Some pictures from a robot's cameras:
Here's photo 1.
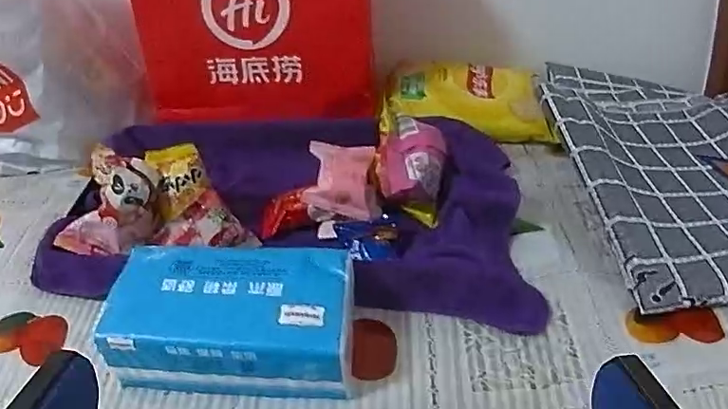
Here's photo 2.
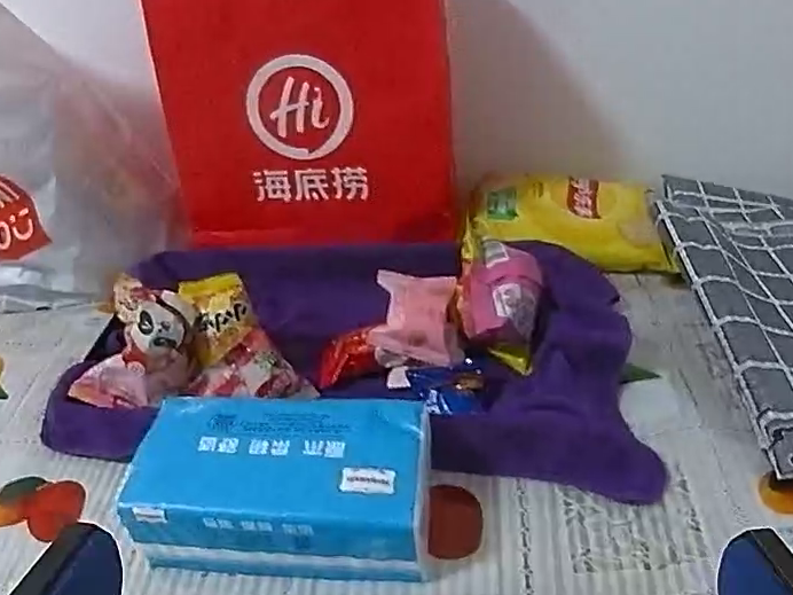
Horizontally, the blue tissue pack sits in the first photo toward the left.
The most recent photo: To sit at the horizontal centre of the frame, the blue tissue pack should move right.
